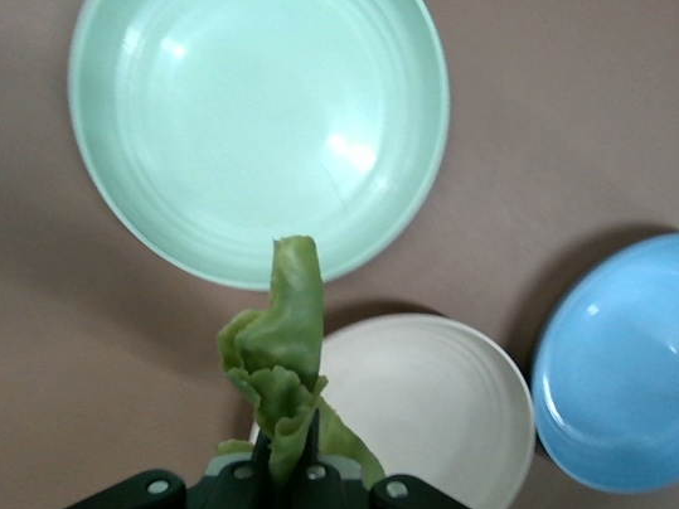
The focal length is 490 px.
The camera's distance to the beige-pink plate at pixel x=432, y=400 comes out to 341 mm.
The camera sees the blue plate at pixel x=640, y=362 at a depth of 368 mm.
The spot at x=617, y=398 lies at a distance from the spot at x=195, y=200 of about 338 mm.
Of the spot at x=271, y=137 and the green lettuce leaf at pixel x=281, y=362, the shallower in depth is the green lettuce leaf at pixel x=281, y=362.
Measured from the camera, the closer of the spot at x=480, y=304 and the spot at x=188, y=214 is the spot at x=188, y=214.
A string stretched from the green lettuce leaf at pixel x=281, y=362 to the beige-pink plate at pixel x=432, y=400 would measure 239 mm.
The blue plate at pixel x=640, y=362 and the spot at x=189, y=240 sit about 336 mm from each other.
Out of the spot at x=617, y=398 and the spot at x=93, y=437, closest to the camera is the spot at x=93, y=437.
